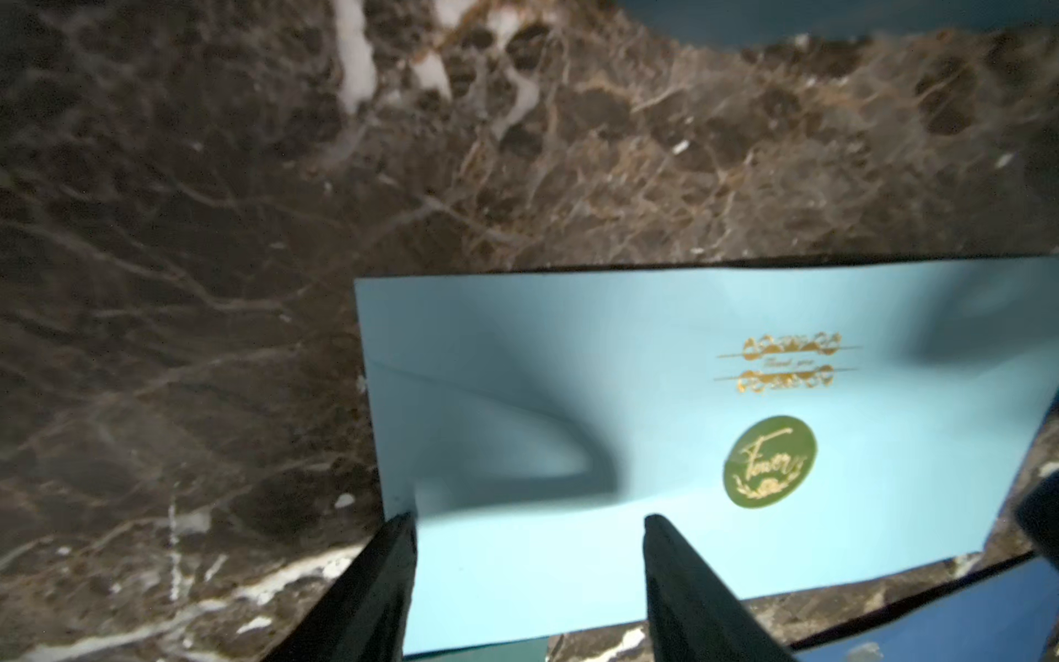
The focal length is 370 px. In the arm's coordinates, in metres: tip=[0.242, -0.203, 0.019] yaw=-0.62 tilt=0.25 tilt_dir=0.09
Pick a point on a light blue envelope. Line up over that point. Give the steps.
Light blue envelope: at (630, 320)
Where the gripper would land: (516, 512)
Offset right in the picture ≈ 0.028 m
Offset up in the picture ≈ 0.050 m
Picture right, in the arm's axes = (cos(yaw), sin(yaw)) = (cos(-0.62), sin(-0.62)) = (0.814, -0.581)
Picture up, in the arm's axes = (-sin(yaw), cos(yaw)) = (0.581, 0.814)
Move = offset right * picture right + offset up * picture up = 0.028 * (0.814, -0.581) + 0.050 * (0.581, 0.814) = (0.052, 0.024) m
Target = tip + move = (0.242, -0.203) + (0.052, 0.024) = (0.294, -0.179) m
Length of the move = sqrt(0.052^2 + 0.024^2) = 0.057 m
Lined up before the move (within 0.02 m)? 0.057 >= 0.02, so no
